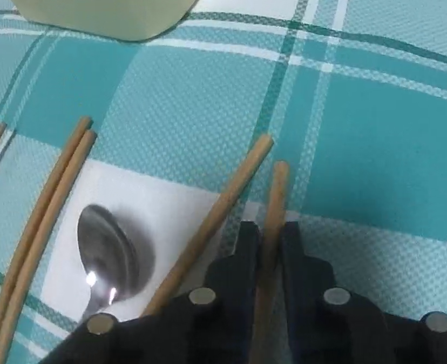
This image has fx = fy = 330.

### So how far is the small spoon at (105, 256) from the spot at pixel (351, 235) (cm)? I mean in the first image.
9.1 centimeters

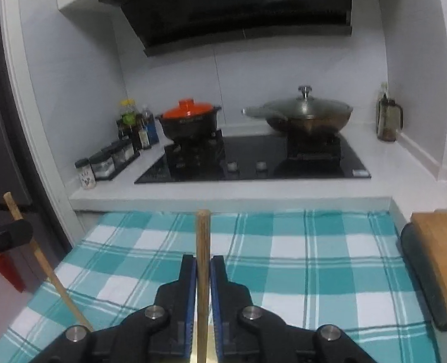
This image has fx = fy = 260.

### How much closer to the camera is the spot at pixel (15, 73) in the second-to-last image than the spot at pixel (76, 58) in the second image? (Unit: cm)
60.8 centimeters

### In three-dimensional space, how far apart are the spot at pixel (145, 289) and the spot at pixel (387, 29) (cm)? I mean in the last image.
124.2 centimeters

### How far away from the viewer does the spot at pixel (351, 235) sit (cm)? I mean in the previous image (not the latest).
11.9 centimeters

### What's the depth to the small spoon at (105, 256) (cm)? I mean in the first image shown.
11.2 centimeters

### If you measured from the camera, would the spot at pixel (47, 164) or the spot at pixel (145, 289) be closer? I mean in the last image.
the spot at pixel (145, 289)

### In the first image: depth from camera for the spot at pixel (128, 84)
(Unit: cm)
16.0 centimeters

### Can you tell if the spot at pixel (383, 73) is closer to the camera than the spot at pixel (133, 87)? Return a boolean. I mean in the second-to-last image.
true

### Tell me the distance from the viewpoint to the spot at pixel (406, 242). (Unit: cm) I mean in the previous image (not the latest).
11.3 centimeters

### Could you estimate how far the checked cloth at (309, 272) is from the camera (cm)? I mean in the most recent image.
45.7 centimeters

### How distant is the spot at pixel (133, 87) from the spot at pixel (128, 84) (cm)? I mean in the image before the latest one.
0.4 centimeters

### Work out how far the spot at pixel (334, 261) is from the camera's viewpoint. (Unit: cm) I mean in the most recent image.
47.2 centimeters

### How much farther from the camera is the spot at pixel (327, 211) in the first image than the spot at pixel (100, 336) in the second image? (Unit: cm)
5.9 centimeters

